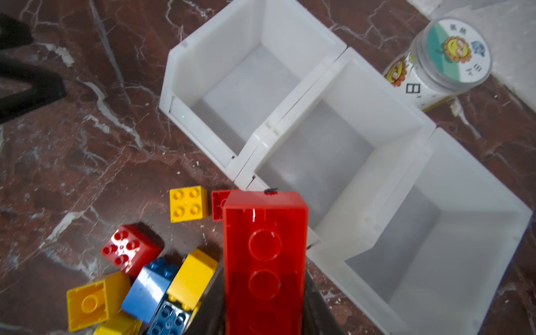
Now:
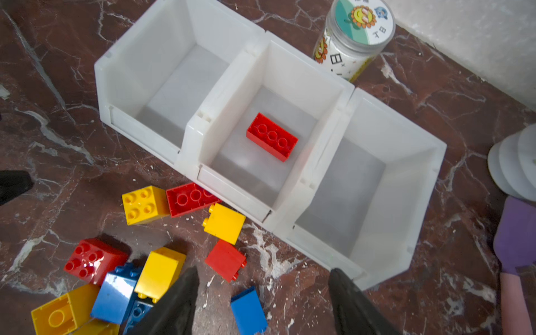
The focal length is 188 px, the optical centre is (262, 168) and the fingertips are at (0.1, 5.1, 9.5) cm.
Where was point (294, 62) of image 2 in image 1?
[373, 86]
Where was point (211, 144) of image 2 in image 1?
[267, 156]
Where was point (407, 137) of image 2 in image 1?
[486, 193]
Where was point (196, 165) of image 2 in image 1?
[250, 175]
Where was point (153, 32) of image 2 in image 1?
[229, 27]
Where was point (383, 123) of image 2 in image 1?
[460, 172]
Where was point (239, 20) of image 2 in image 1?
[320, 29]
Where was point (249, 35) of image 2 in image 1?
[330, 49]
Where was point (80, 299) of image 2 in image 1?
[113, 289]
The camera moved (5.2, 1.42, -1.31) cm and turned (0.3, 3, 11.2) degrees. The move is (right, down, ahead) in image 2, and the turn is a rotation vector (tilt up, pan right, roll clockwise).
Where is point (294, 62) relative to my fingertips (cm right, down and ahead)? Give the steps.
Same point in image 1: (373, 86)
Lens distortion: small
Without the rotation = (373, 86) rotated by (-0.3, -3, -11.2) degrees = (343, 71)
Disparity in x = 343 - 294 = 49 px
Pixels from centre = 343 - 262 = 81 px
Depth = (focal length * move right - pixels from centre * move ahead) / disparity = (188 * 5.2 - 81 * (-1.31)) / 49 = (977.6 - (-106.11)) / 49 = 1083.71 / 49 = 22.1 cm
Right of the camera: about 3.8 cm
Down from the camera: about -11.6 cm
Offset = (right, down, depth) - fingertips = (3.8, -11.6, 22.1) - (0.1, 5.1, 9.5) = (3.7, -16.7, 12.6) cm
Between the fingers? no
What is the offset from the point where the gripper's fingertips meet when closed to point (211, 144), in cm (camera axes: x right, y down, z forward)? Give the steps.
Same point in image 1: (267, 156)
Lens distortion: small
Without the rotation = (267, 156) rotated by (-0.3, -3, -11.2) degrees = (255, 157)
Disparity in x = 255 - 211 = 44 px
Pixels from centre = 255 - 262 = -7 px
Depth = (focal length * move right - pixels from centre * move ahead) / disparity = (188 * 5.2 - (-7) * (-1.31)) / 44 = (977.6 - 9.17) / 44 = 968.43 / 44 = 22.0 cm
Right of the camera: about -5.9 cm
Down from the camera: about -2.5 cm
Offset = (right, down, depth) - fingertips = (-5.9, -2.5, 22.0) - (0.1, 5.1, 9.5) = (-6.0, -7.6, 12.5) cm
Between the fingers? no
